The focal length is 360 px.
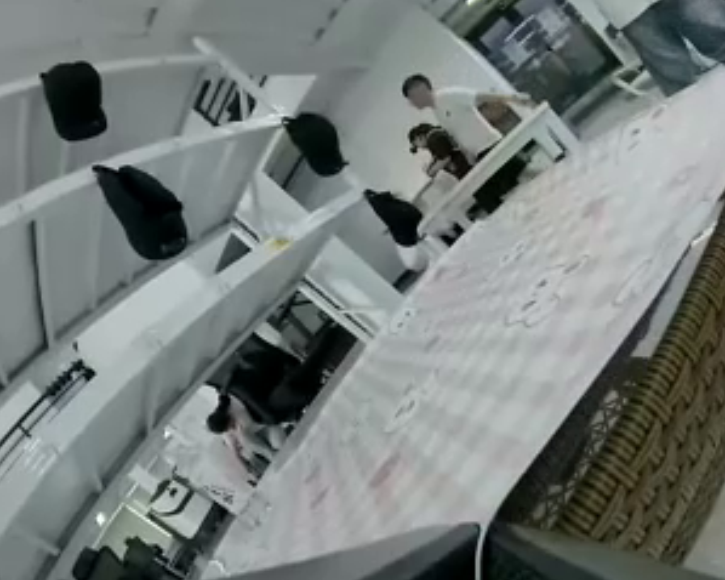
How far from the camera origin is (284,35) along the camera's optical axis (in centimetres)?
311.4

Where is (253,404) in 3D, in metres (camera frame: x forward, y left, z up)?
(1.880, 0.575, -0.560)

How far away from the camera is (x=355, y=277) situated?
6.006 ft

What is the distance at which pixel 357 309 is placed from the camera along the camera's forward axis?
72.03 inches

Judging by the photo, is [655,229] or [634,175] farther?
[634,175]

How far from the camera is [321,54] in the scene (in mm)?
3672

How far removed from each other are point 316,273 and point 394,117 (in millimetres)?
3468

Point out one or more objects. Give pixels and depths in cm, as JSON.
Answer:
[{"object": "tablecloth", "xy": [537, 306], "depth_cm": 27.5}]

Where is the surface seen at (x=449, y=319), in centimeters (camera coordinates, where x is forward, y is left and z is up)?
(47.9, -11.4, -3.8)

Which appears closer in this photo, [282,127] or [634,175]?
[634,175]

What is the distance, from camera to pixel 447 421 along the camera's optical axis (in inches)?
10.68

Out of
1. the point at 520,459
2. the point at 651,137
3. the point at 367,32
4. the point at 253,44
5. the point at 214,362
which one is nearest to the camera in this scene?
the point at 520,459

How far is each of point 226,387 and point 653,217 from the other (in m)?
1.99

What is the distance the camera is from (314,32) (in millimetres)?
3383

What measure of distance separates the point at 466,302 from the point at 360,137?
4.78 metres

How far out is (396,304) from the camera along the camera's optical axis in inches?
72.25

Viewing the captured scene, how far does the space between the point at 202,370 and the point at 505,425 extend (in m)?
1.24

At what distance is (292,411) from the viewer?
187.2 centimetres
